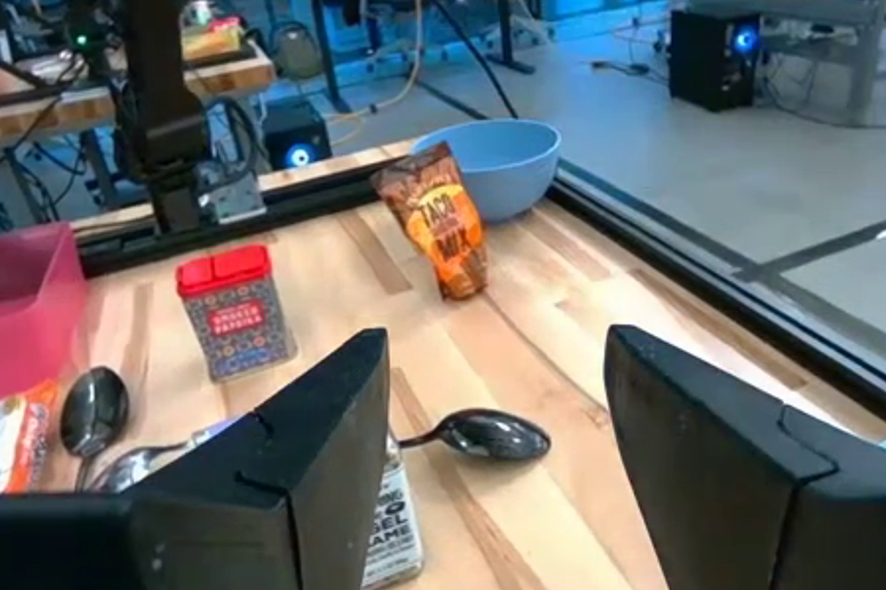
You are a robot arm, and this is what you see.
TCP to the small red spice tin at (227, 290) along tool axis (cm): 31.1
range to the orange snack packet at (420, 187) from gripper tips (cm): 40.8
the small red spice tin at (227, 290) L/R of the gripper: left
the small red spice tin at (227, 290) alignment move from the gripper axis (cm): left: 16.6, then down: 12.6
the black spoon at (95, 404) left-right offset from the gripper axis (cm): left: 24.9
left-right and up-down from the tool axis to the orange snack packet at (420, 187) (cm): left: 3.5, then down: 7.6
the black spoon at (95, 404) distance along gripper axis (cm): 26.7
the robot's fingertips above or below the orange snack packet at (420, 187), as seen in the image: below
